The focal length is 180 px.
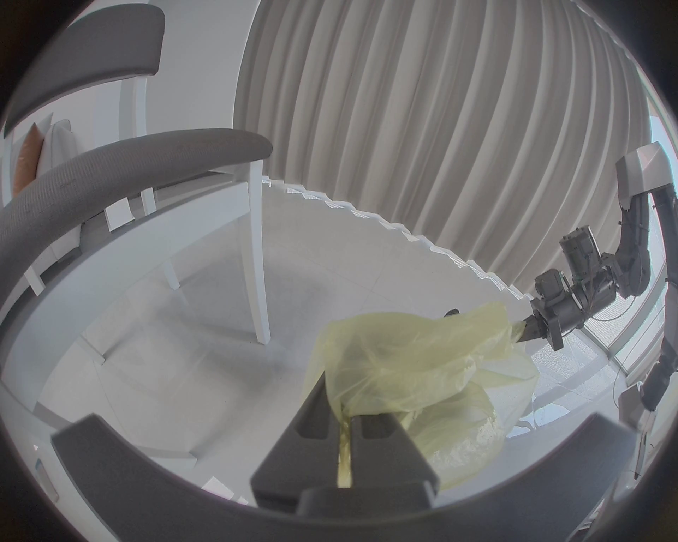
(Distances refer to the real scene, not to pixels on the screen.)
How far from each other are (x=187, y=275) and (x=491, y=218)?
153.8 centimetres

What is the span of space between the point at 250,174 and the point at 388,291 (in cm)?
63.7

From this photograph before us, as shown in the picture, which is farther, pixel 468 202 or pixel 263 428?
pixel 468 202

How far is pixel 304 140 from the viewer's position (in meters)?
1.224

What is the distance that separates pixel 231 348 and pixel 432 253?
1.151 m

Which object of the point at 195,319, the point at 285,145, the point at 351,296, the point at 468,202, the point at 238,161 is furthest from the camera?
the point at 285,145

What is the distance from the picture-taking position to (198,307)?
46.1 cm

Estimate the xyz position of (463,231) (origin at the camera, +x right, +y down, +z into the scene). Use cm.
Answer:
(81.8, -26.9, 104.9)

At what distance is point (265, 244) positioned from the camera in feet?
2.539

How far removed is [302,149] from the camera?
126.2 centimetres

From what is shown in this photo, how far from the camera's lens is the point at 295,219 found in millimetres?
1026

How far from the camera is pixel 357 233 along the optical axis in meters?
1.060

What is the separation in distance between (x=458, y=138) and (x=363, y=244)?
0.853 meters

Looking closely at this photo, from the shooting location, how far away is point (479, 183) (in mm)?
864

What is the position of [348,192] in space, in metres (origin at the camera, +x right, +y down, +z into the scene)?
(0.071, -0.601, 1.316)

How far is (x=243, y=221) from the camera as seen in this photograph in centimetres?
23.3

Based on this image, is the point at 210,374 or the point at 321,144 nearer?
the point at 210,374

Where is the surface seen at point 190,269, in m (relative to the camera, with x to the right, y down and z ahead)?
(-0.544, -0.010, 0.559)

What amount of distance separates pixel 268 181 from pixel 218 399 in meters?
1.692

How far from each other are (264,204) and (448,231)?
1.223m

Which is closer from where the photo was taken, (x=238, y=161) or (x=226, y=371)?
(x=238, y=161)

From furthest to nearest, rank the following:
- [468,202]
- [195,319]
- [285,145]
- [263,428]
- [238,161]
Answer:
[285,145] → [468,202] → [195,319] → [263,428] → [238,161]

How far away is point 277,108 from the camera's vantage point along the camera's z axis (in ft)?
3.623
